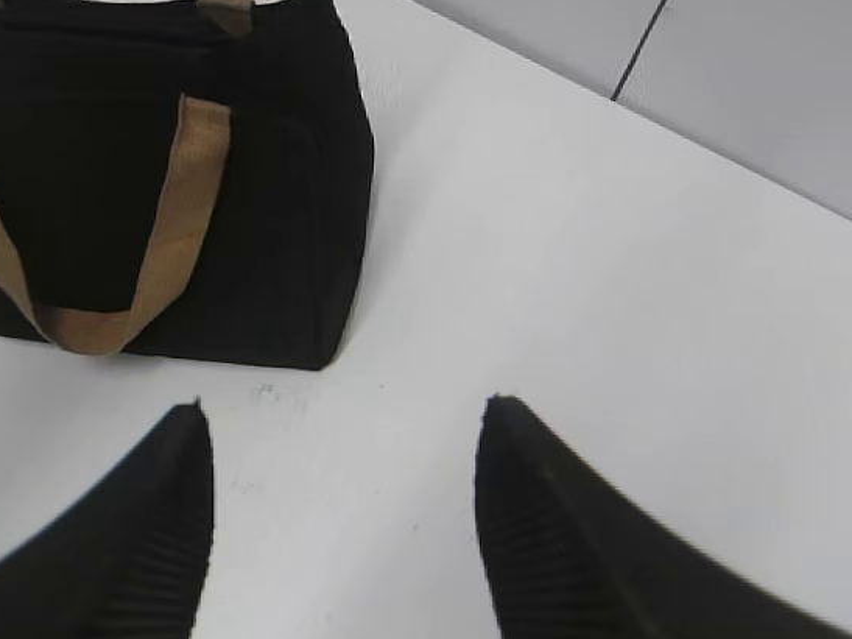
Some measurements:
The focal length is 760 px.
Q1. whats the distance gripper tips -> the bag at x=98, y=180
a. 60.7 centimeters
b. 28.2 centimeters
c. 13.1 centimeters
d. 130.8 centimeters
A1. b

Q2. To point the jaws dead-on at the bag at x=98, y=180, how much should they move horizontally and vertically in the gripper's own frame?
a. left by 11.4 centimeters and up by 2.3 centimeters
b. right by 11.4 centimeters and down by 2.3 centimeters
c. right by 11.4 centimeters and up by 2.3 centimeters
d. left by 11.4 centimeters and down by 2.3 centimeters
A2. d

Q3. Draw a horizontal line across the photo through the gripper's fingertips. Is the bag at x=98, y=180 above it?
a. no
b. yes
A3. b

